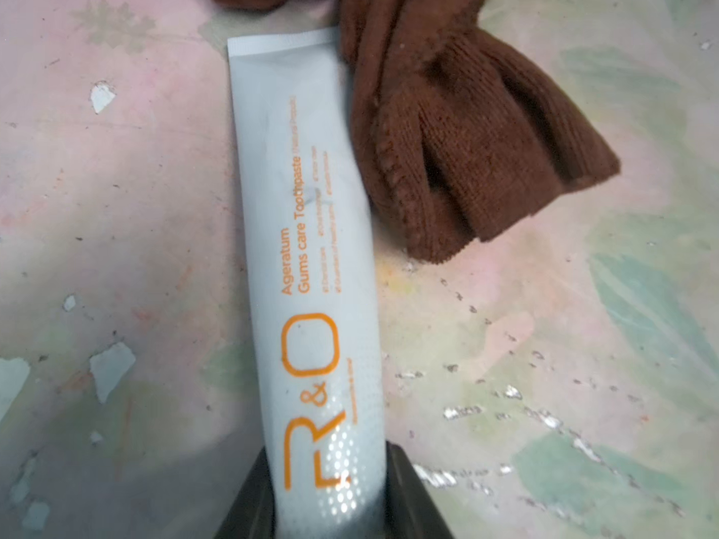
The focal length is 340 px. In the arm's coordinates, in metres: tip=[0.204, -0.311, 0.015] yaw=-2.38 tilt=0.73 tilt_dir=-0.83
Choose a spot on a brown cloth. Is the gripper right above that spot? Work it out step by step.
Brown cloth: pixel (450, 116)
Spot straight below the gripper: (333, 441)
Gap right in the picture ≈ 0.033 m
Gap up in the picture ≈ 0.083 m
Picture right, in the arm's axes = (cos(yaw), sin(yaw)) = (cos(-2.38), sin(-2.38)) = (-0.724, -0.690)
Picture up, in the arm's axes = (-sin(yaw), cos(yaw)) = (0.690, -0.724)
Move = gap right × picture right + gap up × picture up = 0.033 × (-0.724, -0.690) + 0.083 × (0.690, -0.724) = (0.033, -0.083) m
Target = tip + move = (0.204, -0.311) + (0.033, -0.083) = (0.237, -0.394) m
Length of the move = √(0.033² + (-0.083)²) = 0.089 m
Lined up (within 0.02 m)? 0.089 ≥ 0.02, so no
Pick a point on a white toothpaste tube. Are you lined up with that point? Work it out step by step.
White toothpaste tube: pixel (308, 225)
Spot straight below the gripper: (333, 441)
Gap right in the picture ≈ -0.007 m
Gap up in the picture ≈ 0.054 m
Picture right, in the arm's axes = (cos(yaw), sin(yaw)) = (cos(-2.38), sin(-2.38)) = (-0.724, -0.690)
Picture up, in the arm's axes = (-sin(yaw), cos(yaw)) = (0.690, -0.724)
Move = gap right × picture right + gap up × picture up = -0.007 × (-0.724, -0.690) + 0.054 × (0.690, -0.724) = (0.042, -0.034) m
Target = tip + move = (0.204, -0.311) + (0.042, -0.034) = (0.246, -0.345) m
Length of the move = √(0.042² + (-0.034)²) = 0.054 m
Lined up (within 0.02 m)? 0.054 ≥ 0.02, so no
